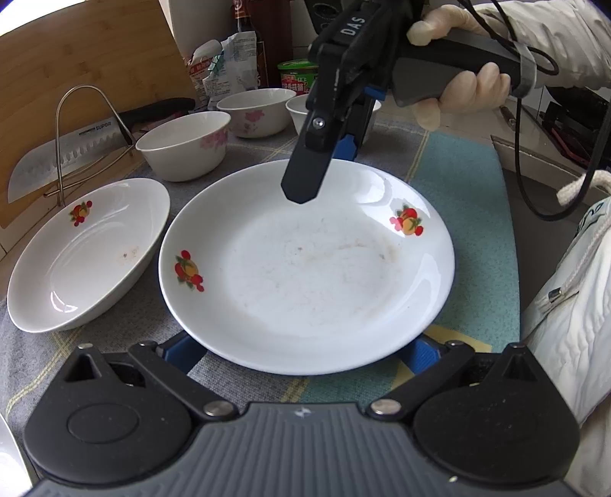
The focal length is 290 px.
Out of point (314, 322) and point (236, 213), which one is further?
point (236, 213)

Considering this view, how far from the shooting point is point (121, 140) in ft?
0.974

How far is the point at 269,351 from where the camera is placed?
12.8 cm

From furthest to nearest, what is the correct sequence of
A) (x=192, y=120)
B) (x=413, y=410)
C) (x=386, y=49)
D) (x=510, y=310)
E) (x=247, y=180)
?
(x=192, y=120)
(x=247, y=180)
(x=510, y=310)
(x=386, y=49)
(x=413, y=410)

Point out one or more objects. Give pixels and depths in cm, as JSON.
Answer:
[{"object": "checked cloth", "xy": [466, 179], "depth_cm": 26.9}, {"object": "oval dish", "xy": [88, 252], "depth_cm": 21.3}, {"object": "round plate", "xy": [305, 267], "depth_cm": 18.2}]

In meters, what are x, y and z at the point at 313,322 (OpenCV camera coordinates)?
(0.006, 0.036, 0.152)

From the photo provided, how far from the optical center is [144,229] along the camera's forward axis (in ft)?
0.723

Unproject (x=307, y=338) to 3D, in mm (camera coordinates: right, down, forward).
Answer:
(3, 42, 142)

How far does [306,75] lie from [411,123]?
0.214m

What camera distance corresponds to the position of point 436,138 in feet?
1.139

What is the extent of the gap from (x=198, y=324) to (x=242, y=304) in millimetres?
39

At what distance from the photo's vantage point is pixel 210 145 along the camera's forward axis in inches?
10.25

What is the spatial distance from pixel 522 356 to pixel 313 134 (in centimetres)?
12.4

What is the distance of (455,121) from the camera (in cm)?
41.6

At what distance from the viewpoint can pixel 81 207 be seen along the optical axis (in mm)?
236

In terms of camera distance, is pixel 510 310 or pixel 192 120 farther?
pixel 192 120

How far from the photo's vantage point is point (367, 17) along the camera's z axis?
0.095 metres

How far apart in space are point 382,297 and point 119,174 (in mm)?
371
